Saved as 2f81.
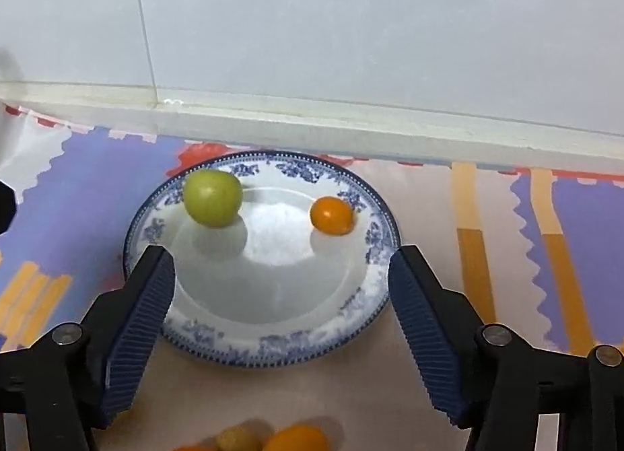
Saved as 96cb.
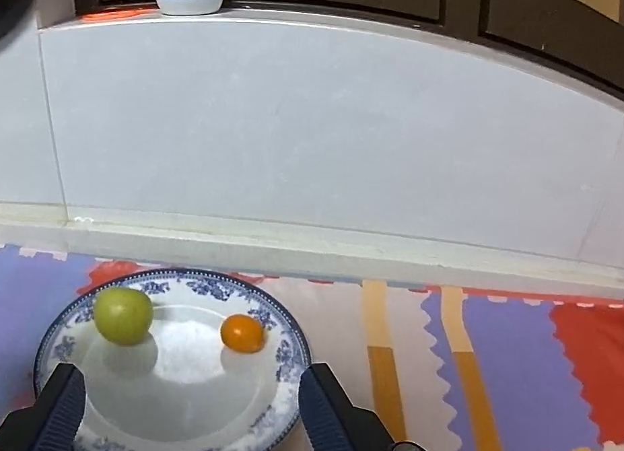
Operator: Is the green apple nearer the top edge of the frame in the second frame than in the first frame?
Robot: no
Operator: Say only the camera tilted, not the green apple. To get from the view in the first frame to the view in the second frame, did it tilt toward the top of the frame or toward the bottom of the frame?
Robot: toward the top of the frame
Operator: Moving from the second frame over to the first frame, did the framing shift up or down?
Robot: down
